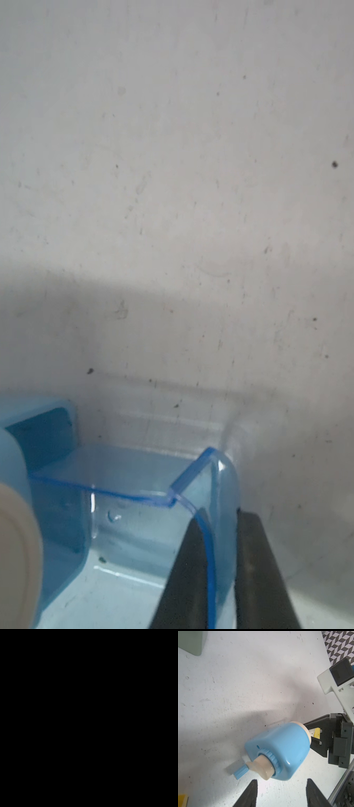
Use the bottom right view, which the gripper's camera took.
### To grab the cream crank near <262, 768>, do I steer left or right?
left

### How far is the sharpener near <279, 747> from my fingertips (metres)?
0.031 metres

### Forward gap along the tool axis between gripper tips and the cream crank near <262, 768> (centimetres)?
0.6 centimetres

